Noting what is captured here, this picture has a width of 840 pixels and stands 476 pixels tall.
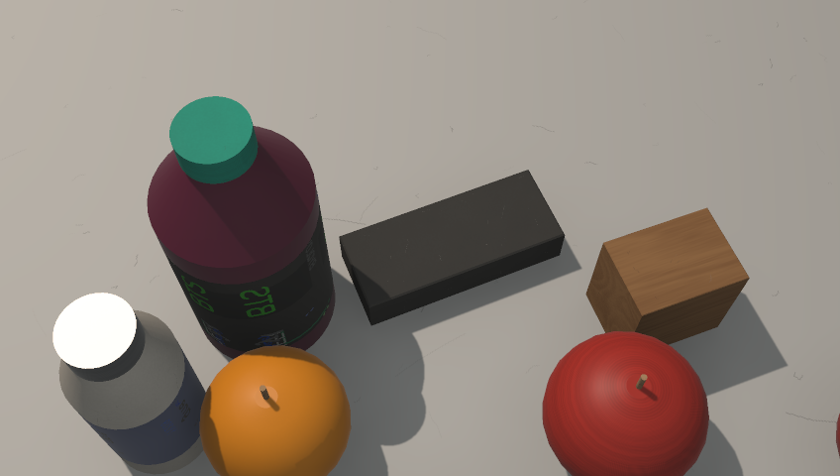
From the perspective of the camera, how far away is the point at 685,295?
0.415 meters

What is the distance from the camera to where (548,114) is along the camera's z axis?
52.7cm

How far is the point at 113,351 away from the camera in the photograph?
345mm

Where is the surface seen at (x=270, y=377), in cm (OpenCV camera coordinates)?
(-6.1, 5.7, 39.1)

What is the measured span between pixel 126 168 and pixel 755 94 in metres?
0.345

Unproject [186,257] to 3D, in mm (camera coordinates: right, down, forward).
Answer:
(-90, 7, 371)

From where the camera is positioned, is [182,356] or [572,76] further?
[572,76]

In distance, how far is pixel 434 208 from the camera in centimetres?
47.2

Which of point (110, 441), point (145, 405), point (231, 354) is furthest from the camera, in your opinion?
point (231, 354)

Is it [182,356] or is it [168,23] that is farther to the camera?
[168,23]

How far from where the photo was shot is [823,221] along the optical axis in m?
0.494

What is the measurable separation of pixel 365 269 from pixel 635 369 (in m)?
0.138

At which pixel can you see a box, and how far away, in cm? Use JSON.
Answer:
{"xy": [451, 246], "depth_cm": 46.2}

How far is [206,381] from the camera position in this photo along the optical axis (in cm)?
45.2

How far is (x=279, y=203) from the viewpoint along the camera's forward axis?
1.213 ft

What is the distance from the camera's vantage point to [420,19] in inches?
22.09

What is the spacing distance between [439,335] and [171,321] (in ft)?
0.427

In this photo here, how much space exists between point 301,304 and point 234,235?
0.219 ft
